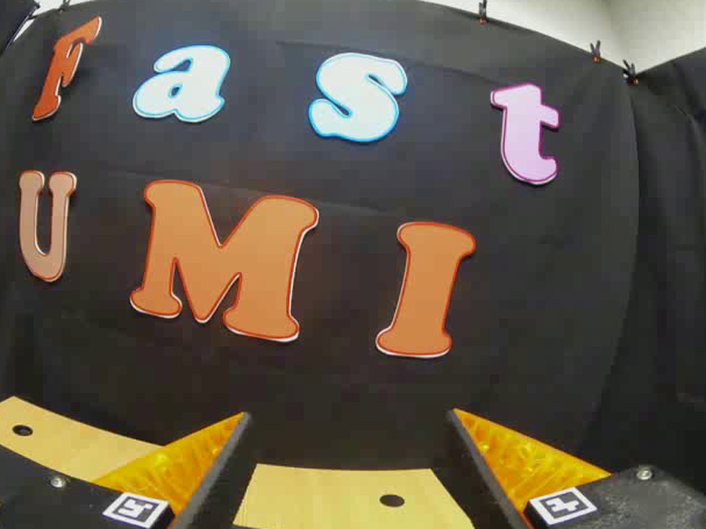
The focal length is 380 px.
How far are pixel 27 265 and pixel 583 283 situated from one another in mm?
1338

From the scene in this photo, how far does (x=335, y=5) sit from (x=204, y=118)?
446 millimetres

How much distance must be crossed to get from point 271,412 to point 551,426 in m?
0.75

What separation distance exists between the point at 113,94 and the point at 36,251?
442 mm

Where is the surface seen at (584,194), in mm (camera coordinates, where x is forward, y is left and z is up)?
(786, -576, 191)

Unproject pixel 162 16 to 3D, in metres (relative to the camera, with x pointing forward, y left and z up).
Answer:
(0.621, 0.457, 0.675)

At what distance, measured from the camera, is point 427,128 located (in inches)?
28.54

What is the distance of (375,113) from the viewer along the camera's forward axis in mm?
710

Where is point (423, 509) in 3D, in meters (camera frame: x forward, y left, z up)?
(0.624, -0.155, -0.593)

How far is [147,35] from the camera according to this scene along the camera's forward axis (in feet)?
2.04

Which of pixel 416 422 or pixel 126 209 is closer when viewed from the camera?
pixel 126 209

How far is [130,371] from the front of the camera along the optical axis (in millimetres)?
685

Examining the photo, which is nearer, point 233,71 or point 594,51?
point 233,71

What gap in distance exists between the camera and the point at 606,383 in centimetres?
85.7

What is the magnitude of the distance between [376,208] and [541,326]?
1.631 feet

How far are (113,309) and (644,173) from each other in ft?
4.64

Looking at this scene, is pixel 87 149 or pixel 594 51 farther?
pixel 594 51

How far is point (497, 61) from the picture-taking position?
0.75 metres

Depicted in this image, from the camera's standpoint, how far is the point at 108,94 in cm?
62.3

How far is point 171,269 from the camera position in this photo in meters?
0.68

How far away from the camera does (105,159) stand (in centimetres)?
63.8
